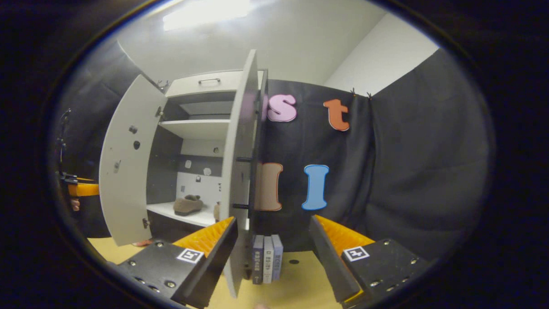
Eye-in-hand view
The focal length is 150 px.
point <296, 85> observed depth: 104.8cm
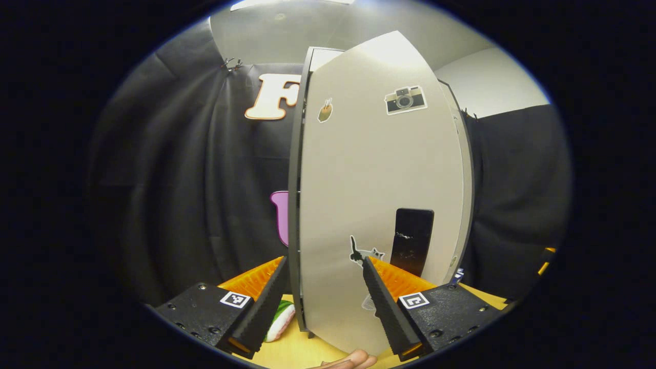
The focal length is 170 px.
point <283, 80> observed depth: 60.0cm
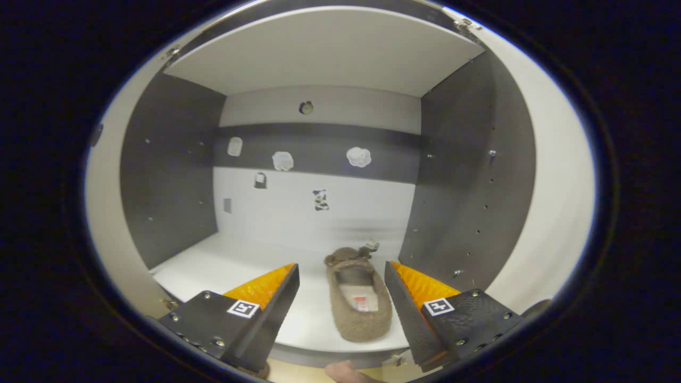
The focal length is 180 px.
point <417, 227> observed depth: 30.9cm
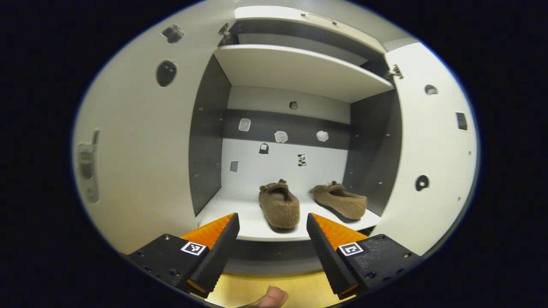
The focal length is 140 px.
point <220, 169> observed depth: 45.6cm
